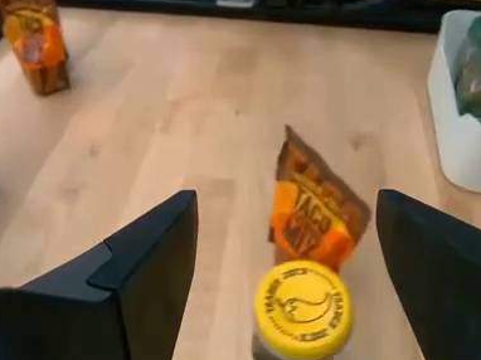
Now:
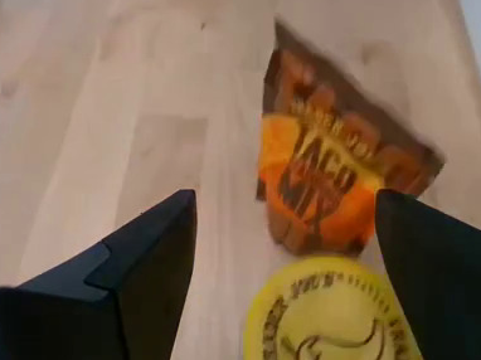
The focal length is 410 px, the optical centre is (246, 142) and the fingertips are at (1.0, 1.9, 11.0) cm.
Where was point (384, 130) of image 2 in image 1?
[344, 192]
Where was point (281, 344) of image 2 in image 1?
[275, 300]
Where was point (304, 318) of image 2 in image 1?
[289, 290]
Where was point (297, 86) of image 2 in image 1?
[297, 164]
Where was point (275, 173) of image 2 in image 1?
[281, 221]
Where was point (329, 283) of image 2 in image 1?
[304, 273]
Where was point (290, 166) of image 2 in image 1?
[291, 216]
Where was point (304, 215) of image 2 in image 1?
[299, 249]
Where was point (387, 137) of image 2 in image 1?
[346, 197]
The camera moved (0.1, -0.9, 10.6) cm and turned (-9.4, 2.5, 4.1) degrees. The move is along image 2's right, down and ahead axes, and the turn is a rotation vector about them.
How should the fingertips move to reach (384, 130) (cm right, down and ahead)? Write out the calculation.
In image 1: (344, 192)
Lens distortion: small
Without the rotation = (344, 192) rotated by (9.4, -2.5, -4.1) degrees = (326, 118)
Shift in x = 326 − 384 = -58 px
Pixels from centre = 326 − 246 = 80 px
Depth = (focal length × move right − pixels from centre × move ahead) ÷ shift = (410 × 0.1 − 80 × 10.6) ÷ (-58) = (41 − 848) ÷ (-58) = -807 ÷ (-58) = 13.9 cm
Right of the camera = (x − centre x) × depth ÷ focal length = (384 − 246) × 13.9 ÷ 410 = 4.7 cm
Down from the camera = (y − centre y) × depth ÷ focal length = (130 − 142) × 13.9 ÷ 410 = -0.4 cm
From the fingertips = (right, down, depth) − fingertips = (4.7, -0.4, 13.9) − (1.0, 1.9, 11.0) = (3.7, -2.3, 2.9) cm
If I closed now, would that point be between the fingertips? no
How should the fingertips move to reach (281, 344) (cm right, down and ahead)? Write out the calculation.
In image 1: (275, 300)
Lens distortion: small
Without the rotation = (275, 300) rotated by (9.4, -2.5, -4.1) degrees = (264, 225)
Shift in y = 225 − 344 = -119 px
Pixels from centre = 225 − 142 = 83 px
Depth = (focal length × move down − pixels from centre × move ahead) ÷ shift = (410 × (-0.9) − 83 × 10.6) ÷ (-119) = (-369 − 879.8) ÷ (-119) = -1248.8 ÷ (-119) = 10.5 cm
Right of the camera = (x − centre x) × depth ÷ focal length = (281 − 246) × 10.5 ÷ 410 = 0.9 cm
Down from the camera = (y − centre y) × depth ÷ focal length = (344 − 142) × 10.5 ÷ 410 = 5.2 cm
From the fingertips = (right, down, depth) − fingertips = (0.9, 5.2, 10.5) − (1.0, 1.9, 11.0) = (-0.1, 3.3, -0.5) cm
If I closed now, would that point be between the fingertips? no
